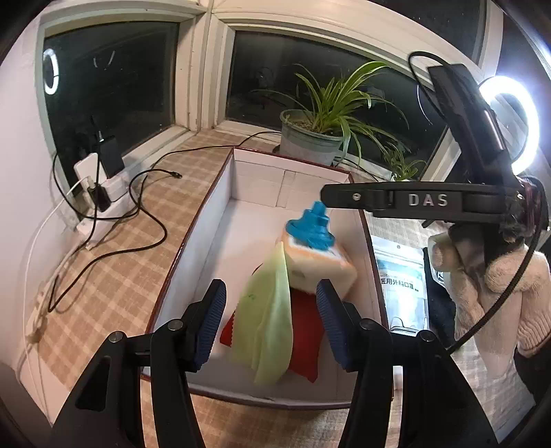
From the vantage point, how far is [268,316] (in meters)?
0.164

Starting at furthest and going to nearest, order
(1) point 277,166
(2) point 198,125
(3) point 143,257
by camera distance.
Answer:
(2) point 198,125, (1) point 277,166, (3) point 143,257

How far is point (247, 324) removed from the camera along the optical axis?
0.175 m

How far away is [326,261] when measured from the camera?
0.659 feet

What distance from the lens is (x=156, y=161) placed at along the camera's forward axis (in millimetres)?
409

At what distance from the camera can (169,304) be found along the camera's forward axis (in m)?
0.149

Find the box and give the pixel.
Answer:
(207, 221)

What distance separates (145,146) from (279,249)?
423 mm

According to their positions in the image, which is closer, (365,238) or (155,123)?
(365,238)

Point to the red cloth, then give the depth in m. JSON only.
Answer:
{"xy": [307, 334], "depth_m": 0.184}

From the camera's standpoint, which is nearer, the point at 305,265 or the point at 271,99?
the point at 305,265

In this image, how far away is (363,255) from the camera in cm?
21.3

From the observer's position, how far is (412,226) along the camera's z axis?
16.43 inches

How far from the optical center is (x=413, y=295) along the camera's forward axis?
26.4cm

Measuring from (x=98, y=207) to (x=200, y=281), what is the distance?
0.206 meters

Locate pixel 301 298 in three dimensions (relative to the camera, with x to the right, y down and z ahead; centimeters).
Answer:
(3.1, 7.1, 20.8)

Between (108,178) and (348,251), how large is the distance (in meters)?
0.383

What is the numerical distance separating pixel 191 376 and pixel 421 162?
0.704m

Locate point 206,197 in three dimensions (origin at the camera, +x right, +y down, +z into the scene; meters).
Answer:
(-0.070, -0.034, 0.219)
